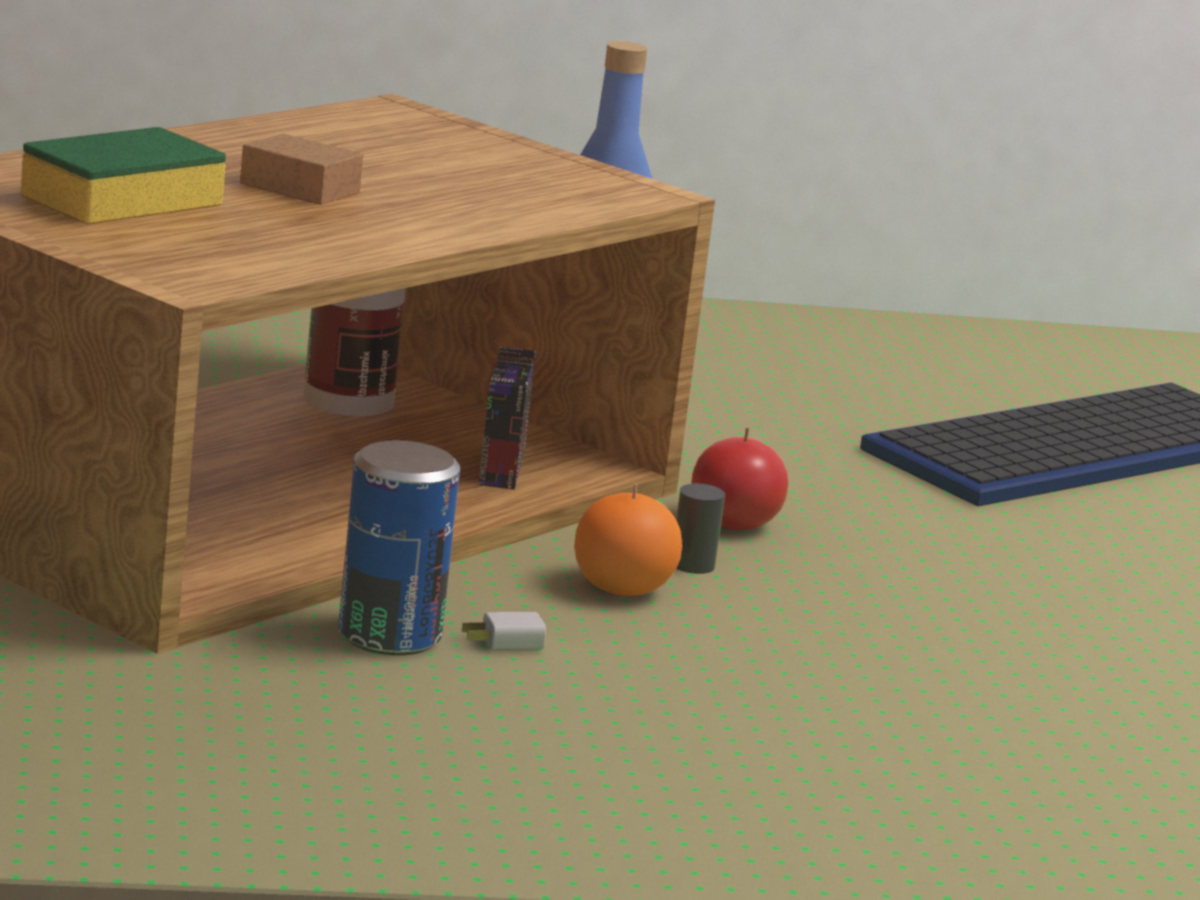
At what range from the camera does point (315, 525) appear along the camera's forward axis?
2160 millimetres

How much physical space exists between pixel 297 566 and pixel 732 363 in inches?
25.94

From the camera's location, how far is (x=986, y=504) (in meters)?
2.398

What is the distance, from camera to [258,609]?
203.2cm

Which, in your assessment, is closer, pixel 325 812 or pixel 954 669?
pixel 325 812

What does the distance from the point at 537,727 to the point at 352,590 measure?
157 millimetres

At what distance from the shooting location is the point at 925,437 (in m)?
2.478

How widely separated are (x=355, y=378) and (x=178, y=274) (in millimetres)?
414

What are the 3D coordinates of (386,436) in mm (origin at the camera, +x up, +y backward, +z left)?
(10, -2342, 156)

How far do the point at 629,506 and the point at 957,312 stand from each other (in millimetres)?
809

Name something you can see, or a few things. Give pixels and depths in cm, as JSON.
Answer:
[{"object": "box", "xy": [507, 418], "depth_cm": 224.9}, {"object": "can", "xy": [398, 547], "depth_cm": 198.2}]

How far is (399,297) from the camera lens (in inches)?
93.09

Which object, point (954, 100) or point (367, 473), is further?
point (954, 100)

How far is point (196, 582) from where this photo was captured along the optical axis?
2044mm

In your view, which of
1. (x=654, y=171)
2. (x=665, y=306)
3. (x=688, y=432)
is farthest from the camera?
(x=654, y=171)

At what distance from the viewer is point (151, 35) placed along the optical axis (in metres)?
2.675

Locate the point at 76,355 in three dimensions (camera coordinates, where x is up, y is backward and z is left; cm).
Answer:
(5.8, -196.9, 32.1)

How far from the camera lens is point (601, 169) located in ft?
7.596
